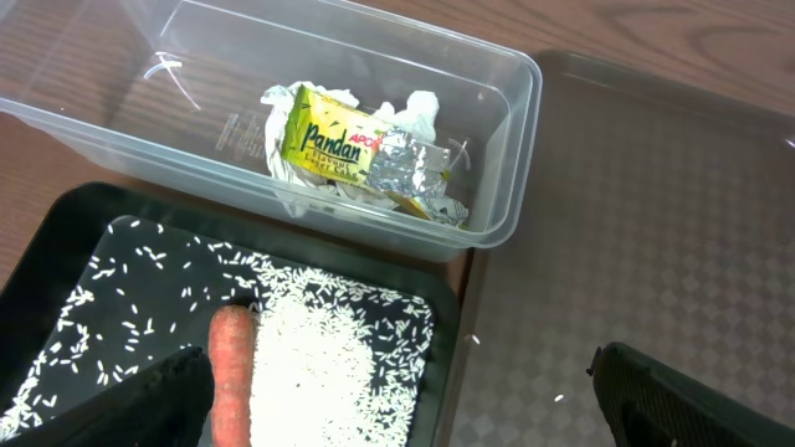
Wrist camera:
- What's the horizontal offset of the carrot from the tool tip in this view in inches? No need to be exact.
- Left: 4in
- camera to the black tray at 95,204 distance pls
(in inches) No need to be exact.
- 11in
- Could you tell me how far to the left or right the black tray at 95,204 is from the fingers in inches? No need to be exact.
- Left: 8in
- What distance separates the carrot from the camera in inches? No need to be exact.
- 10in
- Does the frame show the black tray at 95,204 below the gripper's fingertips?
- No
